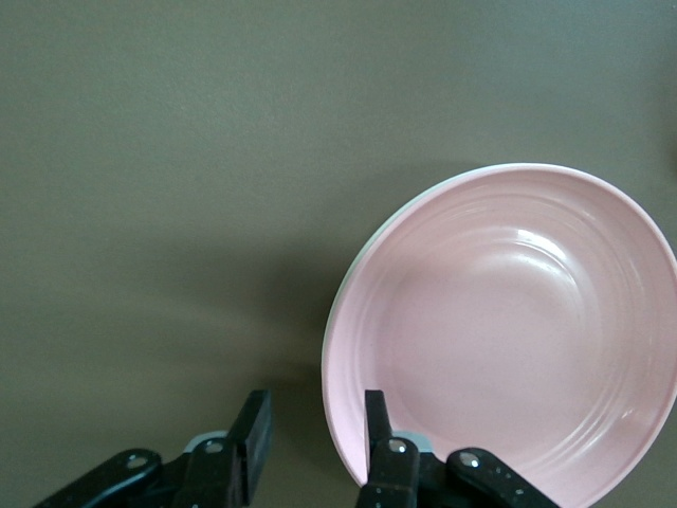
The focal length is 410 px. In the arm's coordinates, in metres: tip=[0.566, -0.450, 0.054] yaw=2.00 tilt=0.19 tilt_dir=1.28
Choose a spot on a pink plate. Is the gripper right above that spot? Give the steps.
Pink plate: pixel (508, 329)
Going straight down, the gripper lands at: (306, 348)
Error right in the picture ~ 0.115 m
Error up in the picture ~ 0.006 m
Picture right, in the arm's axes = (cos(yaw), sin(yaw)) = (cos(2.00), sin(2.00)) = (-0.416, 0.909)
Picture up, in the arm's axes = (-sin(yaw), cos(yaw)) = (-0.909, -0.416)
Move = error right * picture right + error up * picture up = 0.115 * (-0.416, 0.909) + 0.006 * (-0.909, -0.416) = (-0.053, 0.102) m
Goal = tip + move = (0.566, -0.450) + (-0.053, 0.102) = (0.513, -0.348) m
Distance to move = sqrt((-0.053)**2 + 0.102**2) = 0.115 m
Lined up (within 0.02 m)? 0.115 >= 0.02, so no
